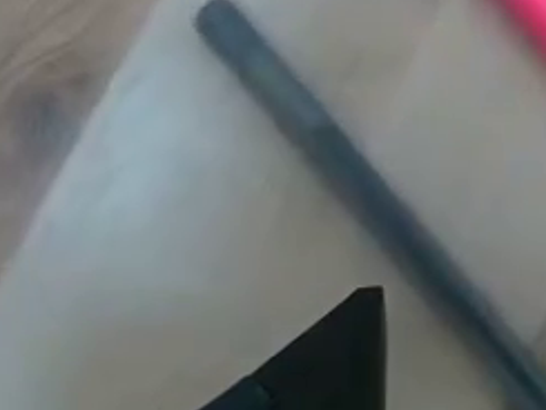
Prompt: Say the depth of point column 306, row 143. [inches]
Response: 5 in

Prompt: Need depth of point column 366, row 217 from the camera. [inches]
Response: 5 in

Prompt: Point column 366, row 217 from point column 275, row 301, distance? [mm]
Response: 21 mm

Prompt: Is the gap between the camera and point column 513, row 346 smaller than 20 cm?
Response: Yes

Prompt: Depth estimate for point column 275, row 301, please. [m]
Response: 0.13 m

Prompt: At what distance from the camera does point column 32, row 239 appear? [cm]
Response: 13 cm

